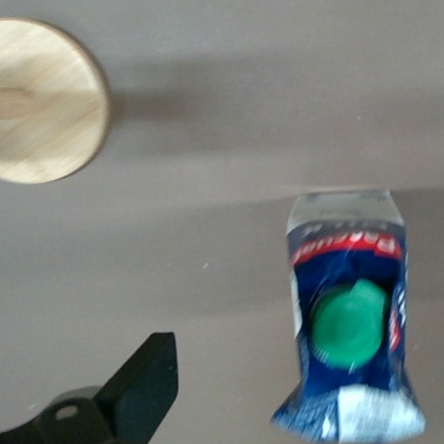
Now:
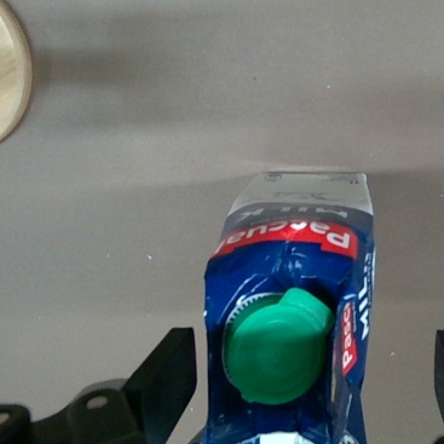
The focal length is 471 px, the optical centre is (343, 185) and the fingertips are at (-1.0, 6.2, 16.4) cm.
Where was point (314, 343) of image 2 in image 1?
[376, 321]
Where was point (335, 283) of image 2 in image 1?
[387, 278]
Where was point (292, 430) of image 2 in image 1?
[363, 382]
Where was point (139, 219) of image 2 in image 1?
[196, 234]
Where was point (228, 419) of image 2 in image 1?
[314, 378]
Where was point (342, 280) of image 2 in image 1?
[393, 275]
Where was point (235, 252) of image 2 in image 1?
[312, 258]
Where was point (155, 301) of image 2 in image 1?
[209, 304]
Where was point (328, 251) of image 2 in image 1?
[379, 255]
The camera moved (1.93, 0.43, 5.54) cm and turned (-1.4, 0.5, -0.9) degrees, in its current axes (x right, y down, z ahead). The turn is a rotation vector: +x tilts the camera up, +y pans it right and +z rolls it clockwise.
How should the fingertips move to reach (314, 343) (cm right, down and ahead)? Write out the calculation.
In image 1: (376, 321)
Lens distortion: small
Without the rotation = (376, 321) rotated by (1.4, -0.5, 0.9) degrees = (370, 309)
Disparity in x = 370 - 314 = 56 px
Pixels from centre = 370 - 343 = 27 px
Depth = (focal length * move right - pixels from centre * move ahead) / disparity = (471 * 1.93 - 27 * 5.54) / 56 = (909.03 - 149.58) / 56 = 759.45 / 56 = 13.6 cm
Right of the camera = (x - centre x) * depth / focal length = (314 - 343) * 13.6 / 471 = -0.8 cm
Down from the camera = (y - centre y) * depth / focal length = (343 - 185) * 13.6 / 471 = 4.6 cm
Offset = (right, down, depth) - fingertips = (-0.8, 4.6, 13.6) - (-1.0, 6.2, 16.4) = (0.2, -1.6, -2.8) cm
If I closed now, would that point be between the fingertips? no
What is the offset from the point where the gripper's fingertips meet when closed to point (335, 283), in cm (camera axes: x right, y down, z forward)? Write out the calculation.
In image 1: (387, 278)
Lens distortion: small
Without the rotation = (387, 278) rotated by (1.4, -0.5, 0.9) degrees = (381, 267)
Disparity in x = 381 - 335 = 46 px
Pixels from centre = 381 - 343 = 38 px
Depth = (focal length * move right - pixels from centre * move ahead) / disparity = (471 * 1.93 - 38 * 5.54) / 46 = (909.03 - 210.52) / 46 = 698.51 / 46 = 15.2 cm
Right of the camera = (x - centre x) * depth / focal length = (335 - 343) * 15.2 / 471 = -0.3 cm
Down from the camera = (y - centre y) * depth / focal length = (283 - 185) * 15.2 / 471 = 3.2 cm
Offset = (right, down, depth) - fingertips = (-0.3, 3.2, 15.2) - (-1.0, 6.2, 16.4) = (0.7, -3.0, -1.2) cm
If I closed now, would that point be between the fingertips? no
